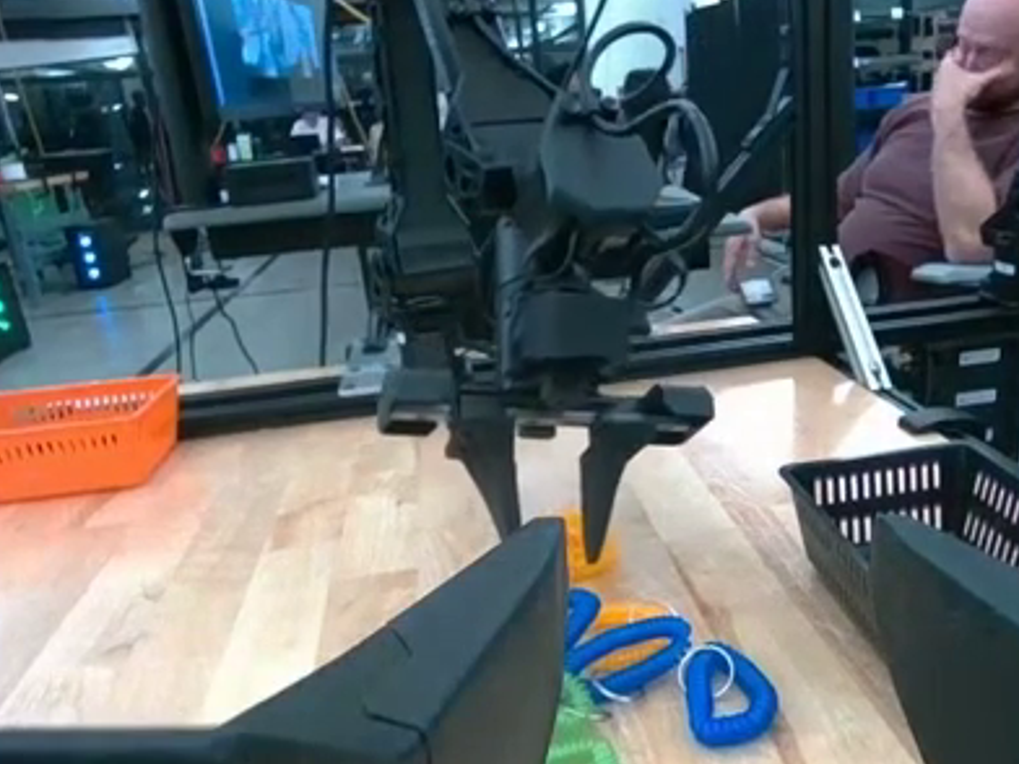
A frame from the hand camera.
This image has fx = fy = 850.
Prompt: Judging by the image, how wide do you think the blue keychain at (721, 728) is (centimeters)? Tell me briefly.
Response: Around 3.6 cm across.

